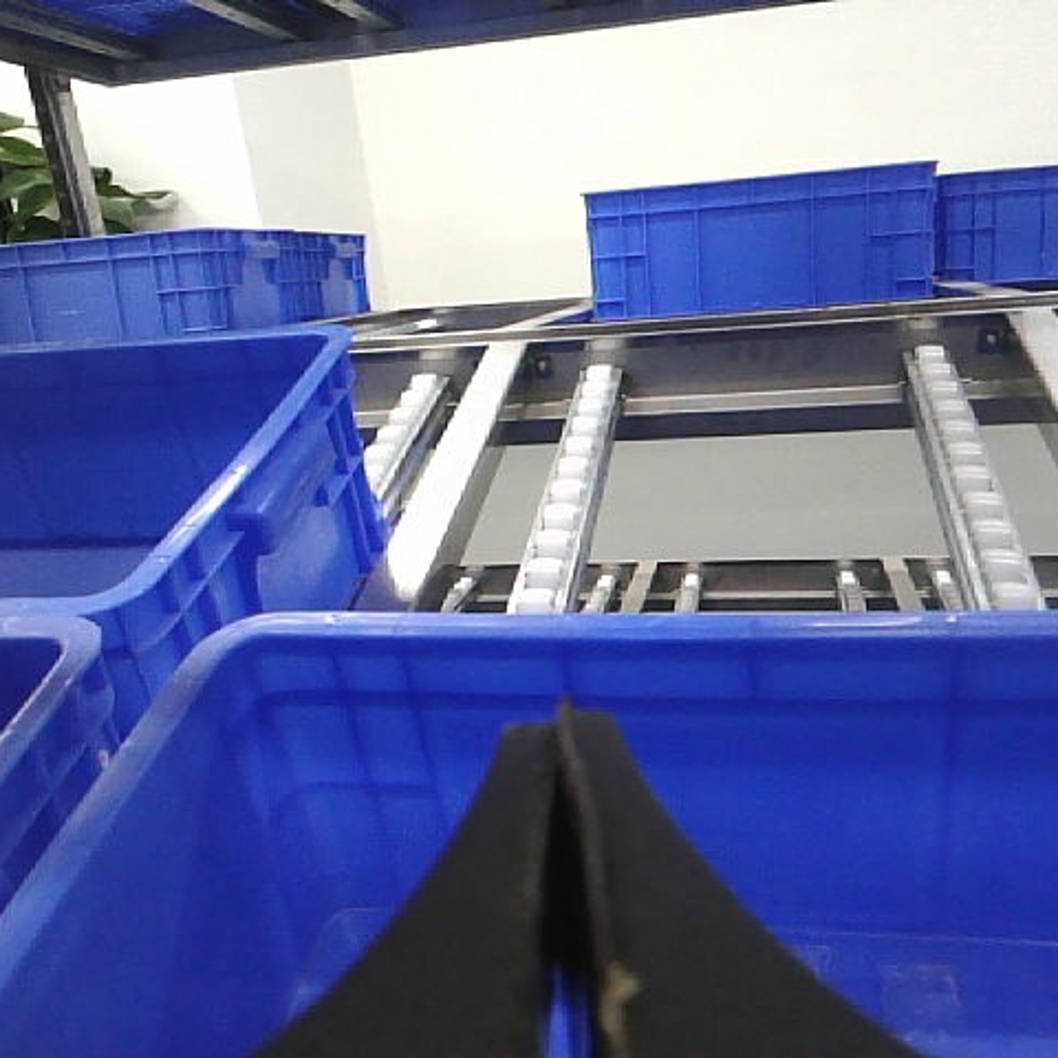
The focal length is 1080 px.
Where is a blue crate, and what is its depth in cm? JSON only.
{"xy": [805, 236], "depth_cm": 139.4}
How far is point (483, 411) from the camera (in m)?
0.95
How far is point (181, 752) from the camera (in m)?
0.39
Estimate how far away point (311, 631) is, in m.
0.43
